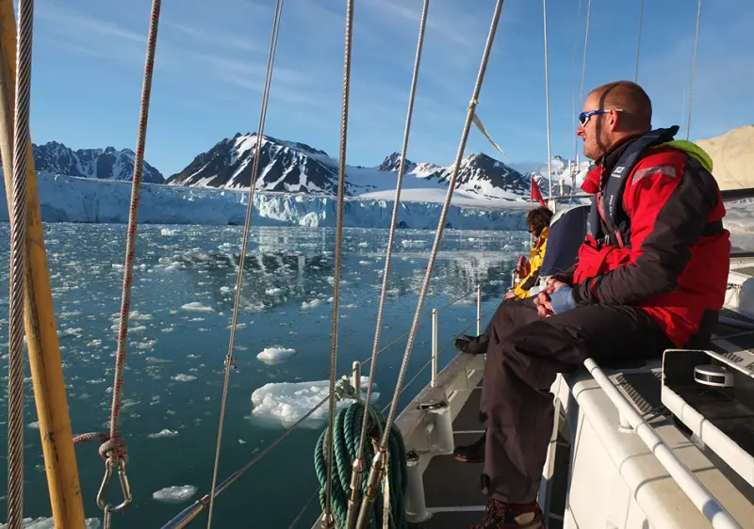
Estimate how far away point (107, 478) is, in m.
0.894
